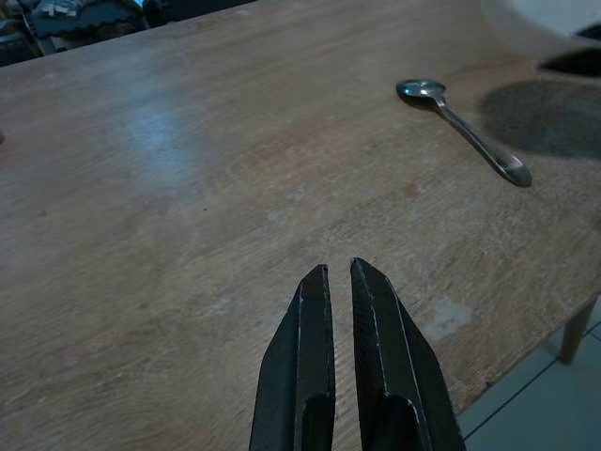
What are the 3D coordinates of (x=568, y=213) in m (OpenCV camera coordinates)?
(0.177, -0.009, 0.262)

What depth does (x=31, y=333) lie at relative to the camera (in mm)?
230

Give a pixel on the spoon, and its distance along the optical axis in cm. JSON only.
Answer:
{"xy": [465, 132], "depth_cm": 33.6}

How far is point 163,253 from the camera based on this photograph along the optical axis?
0.877 ft

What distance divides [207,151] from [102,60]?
0.317 m

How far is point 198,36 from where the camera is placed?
0.582 metres

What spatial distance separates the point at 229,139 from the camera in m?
0.365

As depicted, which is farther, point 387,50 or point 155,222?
point 387,50

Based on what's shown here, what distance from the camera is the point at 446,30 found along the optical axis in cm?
51.4

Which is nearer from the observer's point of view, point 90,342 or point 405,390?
point 405,390

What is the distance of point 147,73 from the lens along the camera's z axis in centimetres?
49.5

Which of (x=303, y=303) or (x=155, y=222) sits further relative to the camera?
(x=155, y=222)

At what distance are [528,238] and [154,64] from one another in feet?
1.602

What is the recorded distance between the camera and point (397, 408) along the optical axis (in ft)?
0.219

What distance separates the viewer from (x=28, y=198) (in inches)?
12.81

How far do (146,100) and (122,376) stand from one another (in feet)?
1.100

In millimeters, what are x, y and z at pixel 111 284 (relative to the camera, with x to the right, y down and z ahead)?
(-126, 37, 252)

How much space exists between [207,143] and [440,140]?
211mm
